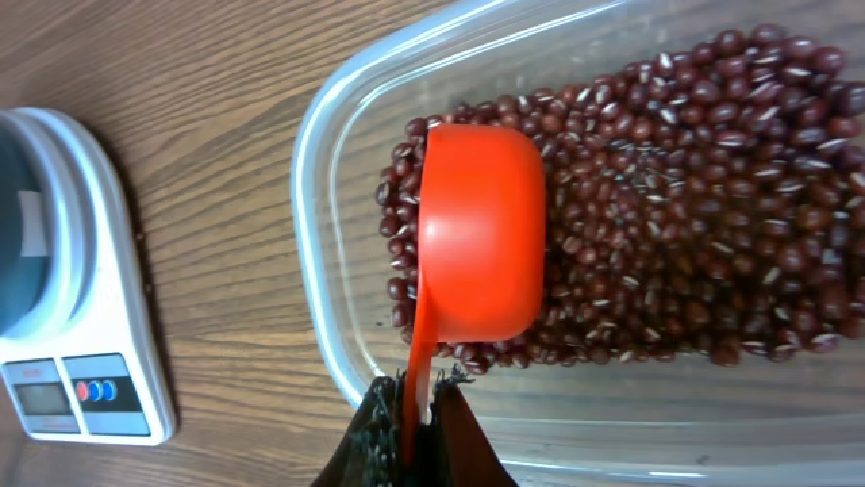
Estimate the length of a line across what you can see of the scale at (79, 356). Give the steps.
Actual size ~ 21.4 cm
Edge pixels: (23, 109), (99, 442)
Size in pixels = sqrt((99 - 23)**2 + (442 - 109)**2) = 342 px
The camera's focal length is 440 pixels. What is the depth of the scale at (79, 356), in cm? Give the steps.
Distance from the camera = focal length * actual size / size in pixels = 440 * 21.4 / 342 = 27.5 cm
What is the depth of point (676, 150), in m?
0.13
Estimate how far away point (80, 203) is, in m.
0.24
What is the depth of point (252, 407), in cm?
24.8
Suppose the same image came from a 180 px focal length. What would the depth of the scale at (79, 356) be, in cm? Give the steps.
Distance from the camera = focal length * actual size / size in pixels = 180 * 21.4 / 342 = 11.3 cm
